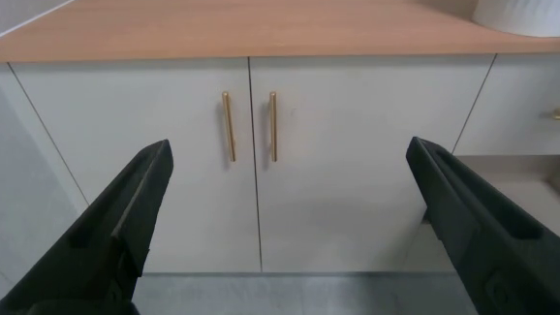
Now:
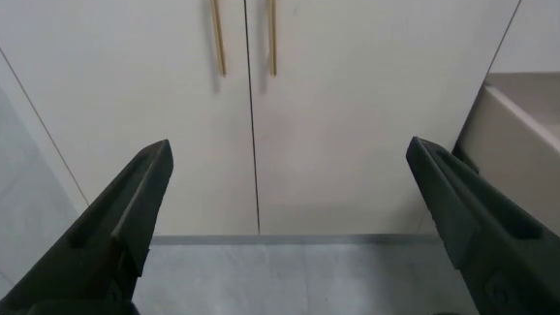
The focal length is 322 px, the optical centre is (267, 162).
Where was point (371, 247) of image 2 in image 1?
[361, 280]
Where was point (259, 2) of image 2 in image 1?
[262, 107]
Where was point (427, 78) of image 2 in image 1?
[403, 158]
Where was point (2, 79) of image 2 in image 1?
[47, 159]
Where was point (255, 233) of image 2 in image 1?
[257, 270]
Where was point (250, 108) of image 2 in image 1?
[254, 179]
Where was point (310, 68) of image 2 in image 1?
[305, 152]
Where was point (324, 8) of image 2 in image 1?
[316, 112]
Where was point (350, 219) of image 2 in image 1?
[341, 260]
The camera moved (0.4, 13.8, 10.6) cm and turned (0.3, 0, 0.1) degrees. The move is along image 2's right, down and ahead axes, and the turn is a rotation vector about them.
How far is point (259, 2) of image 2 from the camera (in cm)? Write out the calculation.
In image 1: (262, 107)
Lens distortion: small
With the camera's turn undone = (262, 107) rotated by (-0.3, 0, -0.1) degrees = (262, 109)
Shift in y = 109 − 2 = 107 px
Pixels from centre = 109 − 162 = -53 px
Depth = (focal length × move down − pixels from centre × move ahead) / shift = (322 × 13.8 − (-53) × 10.6) / 107 = (4443.6 − (-561.8)) / 107 = 5005.4 / 107 = 46.8 cm
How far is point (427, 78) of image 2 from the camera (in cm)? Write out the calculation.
In image 1: (403, 158)
Lens distortion: small
With the camera's turn undone = (403, 158) rotated by (-0.3, 0, -0.1) degrees = (403, 159)
Shift in y = 159 − 78 = 81 px
Pixels from centre = 159 − 162 = -3 px
Depth = (focal length × move down − pixels from centre × move ahead) / shift = (322 × 13.8 − (-3) × 10.6) / 81 = (4443.6 − (-31.8)) / 81 = 4475.4 / 81 = 55.3 cm
